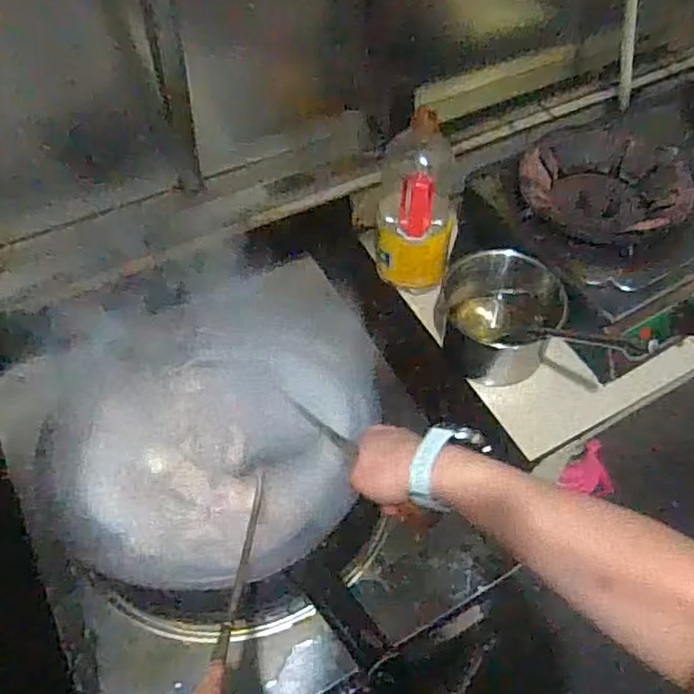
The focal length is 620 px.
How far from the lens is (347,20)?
1.012 meters

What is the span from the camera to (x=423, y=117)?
82.5cm

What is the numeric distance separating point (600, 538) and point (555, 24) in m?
0.959

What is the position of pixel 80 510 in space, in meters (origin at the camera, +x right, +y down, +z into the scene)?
(-0.286, 0.182, 0.703)

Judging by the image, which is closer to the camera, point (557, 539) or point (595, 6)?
point (557, 539)

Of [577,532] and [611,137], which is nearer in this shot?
[577,532]

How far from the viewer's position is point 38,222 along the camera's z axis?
986 millimetres

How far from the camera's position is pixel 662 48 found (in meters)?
1.203

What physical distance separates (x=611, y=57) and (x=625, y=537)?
1.029 m

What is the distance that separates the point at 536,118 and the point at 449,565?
0.825 m

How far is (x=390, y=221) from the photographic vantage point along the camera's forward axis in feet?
2.941

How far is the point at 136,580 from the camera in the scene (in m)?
0.655

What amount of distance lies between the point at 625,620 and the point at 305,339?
0.494 m

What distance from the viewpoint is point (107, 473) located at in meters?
0.708

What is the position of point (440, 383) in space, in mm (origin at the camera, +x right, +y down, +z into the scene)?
(159, 64, 1017)

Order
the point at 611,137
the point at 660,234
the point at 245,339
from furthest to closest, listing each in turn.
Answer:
1. the point at 611,137
2. the point at 660,234
3. the point at 245,339

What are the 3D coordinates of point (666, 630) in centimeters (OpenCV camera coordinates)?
(17.7, 15.7, 31.2)

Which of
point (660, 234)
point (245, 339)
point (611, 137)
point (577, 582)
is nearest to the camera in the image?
point (577, 582)

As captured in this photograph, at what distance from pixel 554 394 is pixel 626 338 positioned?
0.427 ft

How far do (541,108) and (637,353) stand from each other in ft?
1.694

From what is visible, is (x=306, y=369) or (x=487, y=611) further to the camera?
(x=487, y=611)

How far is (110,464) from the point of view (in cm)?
71.1

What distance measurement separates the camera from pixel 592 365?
0.878 meters
